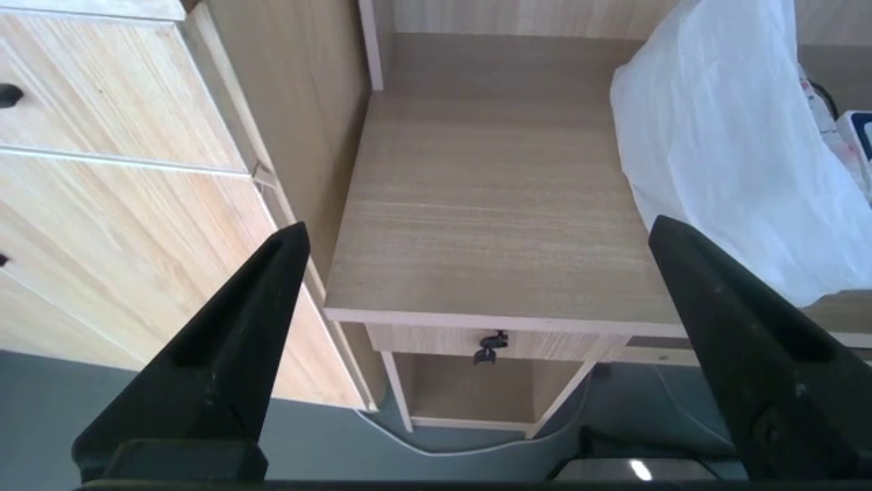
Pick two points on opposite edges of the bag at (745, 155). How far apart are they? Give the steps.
Physical size ≈ 16.4 cm
Opposite edges: (635, 197), (816, 129)
Apparent size = √((816 − 635)² + (197 − 129)²) = 193 px
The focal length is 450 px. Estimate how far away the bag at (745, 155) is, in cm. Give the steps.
Depth = focal length × physical size / apparent size = 450 × 16.4 / 193 = 38.2 cm
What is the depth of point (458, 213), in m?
0.472
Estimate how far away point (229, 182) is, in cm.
37.1
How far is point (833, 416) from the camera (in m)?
0.069
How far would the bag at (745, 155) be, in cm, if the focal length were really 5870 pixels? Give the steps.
Depth = focal length × physical size / apparent size = 5870 × 16.4 / 193 = 498.8 cm
